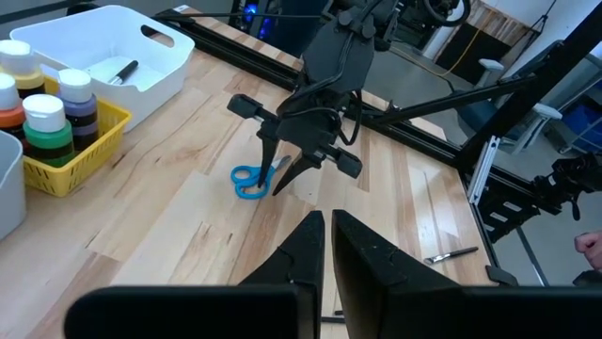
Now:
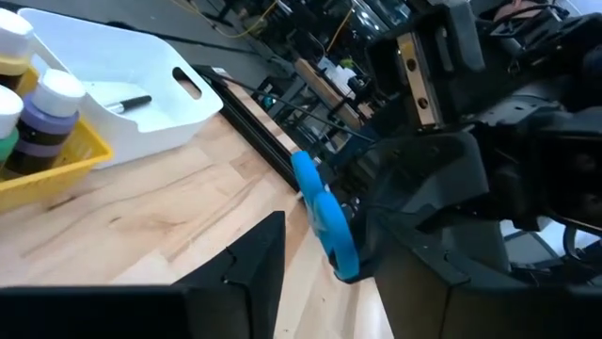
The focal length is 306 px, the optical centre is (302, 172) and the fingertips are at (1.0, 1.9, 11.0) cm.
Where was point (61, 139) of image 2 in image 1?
[94, 117]
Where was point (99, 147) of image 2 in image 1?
[120, 113]
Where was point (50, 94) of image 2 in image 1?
[70, 88]
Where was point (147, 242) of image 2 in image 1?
[185, 167]
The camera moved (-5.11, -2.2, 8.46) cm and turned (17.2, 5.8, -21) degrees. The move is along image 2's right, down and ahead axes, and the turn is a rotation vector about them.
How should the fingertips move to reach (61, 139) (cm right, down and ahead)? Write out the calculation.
Same point in image 1: (94, 117)
Lens distortion: small
Without the rotation = (94, 117) rotated by (-17.2, -5.8, 21) degrees = (76, 128)
Shift in x = 76 − 61 = 15 px
Pixels from centre = 76 − 302 = -226 px
Depth = (focal length × move right − pixels from centre × move ahead) / shift = (306 × (-5.11) − (-226) × 8.46) / 15 = (-1563.66 − (-1911.96)) / 15 = 348.3 / 15 = 23.2 cm
Right of the camera ≈ -18.6 cm
Down from the camera ≈ -2.5 cm
Offset = (right, down, depth) − fingertips = (-18.6, -2.5, 23.2) − (1.0, 1.9, 11.0) = (-19.6, -4.4, 12.2) cm
Would closing now pinch that exact spot? no
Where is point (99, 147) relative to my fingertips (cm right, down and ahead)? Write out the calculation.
Same point in image 1: (120, 113)
Lens distortion: small, but the shift is too small to rely on once the turn is undone
Depth by eye ≈ 26.0 cm
Right of the camera ≈ -17.5 cm
Down from the camera ≈ -2.2 cm
Offset = (right, down, depth) − fingertips = (-17.5, -2.2, 26.0) − (1.0, 1.9, 11.0) = (-18.5, -4.1, 15.0) cm
Would closing now pinch that exact spot? no
